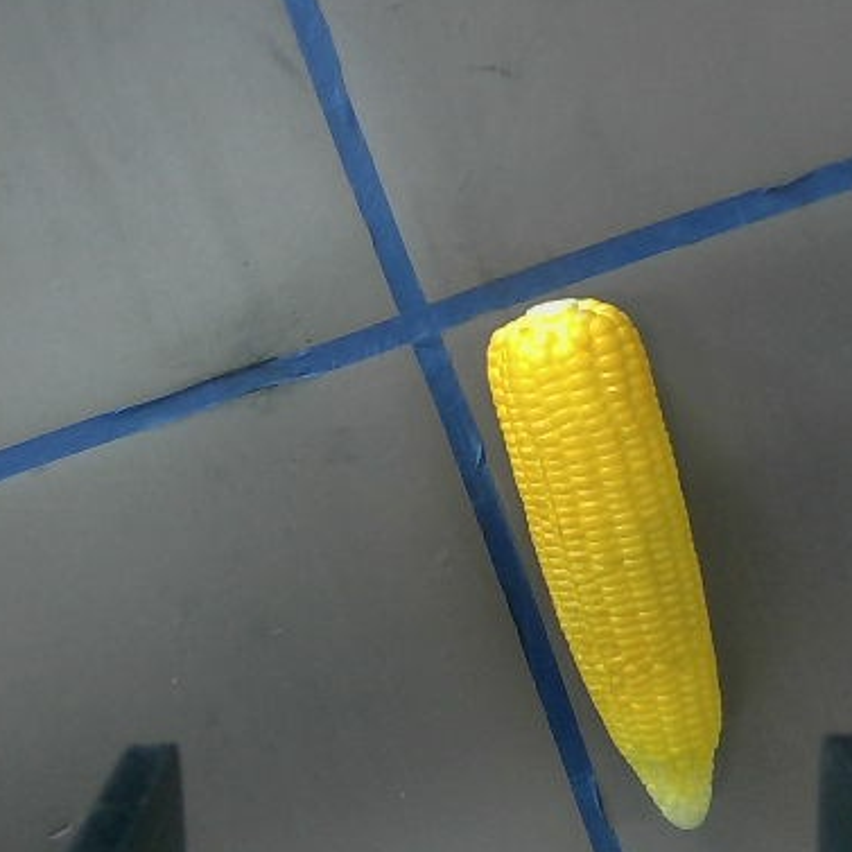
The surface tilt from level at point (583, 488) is 14°.
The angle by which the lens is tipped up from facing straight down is 12°.
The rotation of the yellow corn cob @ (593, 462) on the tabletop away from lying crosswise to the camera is 74°.
